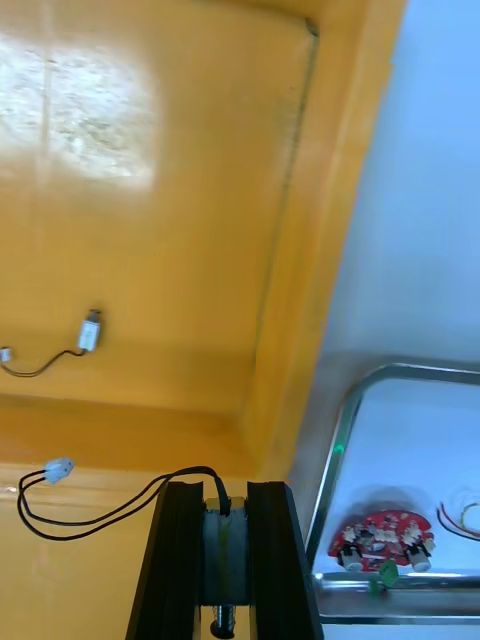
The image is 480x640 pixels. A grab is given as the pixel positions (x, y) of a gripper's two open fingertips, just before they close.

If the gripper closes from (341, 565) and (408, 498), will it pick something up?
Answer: Yes

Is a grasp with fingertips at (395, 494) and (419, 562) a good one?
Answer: Yes

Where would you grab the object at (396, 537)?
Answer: [[359, 503], [436, 534]]

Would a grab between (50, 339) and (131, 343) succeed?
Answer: Yes

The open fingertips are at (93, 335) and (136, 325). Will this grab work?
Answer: No

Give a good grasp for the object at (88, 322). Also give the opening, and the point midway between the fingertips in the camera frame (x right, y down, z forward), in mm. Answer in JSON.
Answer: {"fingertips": [[67, 325], [114, 337]], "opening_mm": 32, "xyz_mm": [-96, 14, 271]}

